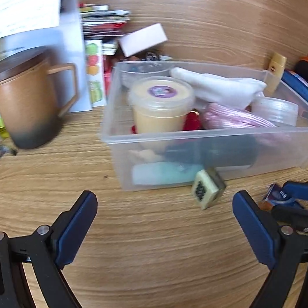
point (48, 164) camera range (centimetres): 19
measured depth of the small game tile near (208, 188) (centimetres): 14
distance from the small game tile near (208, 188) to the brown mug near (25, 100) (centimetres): 21
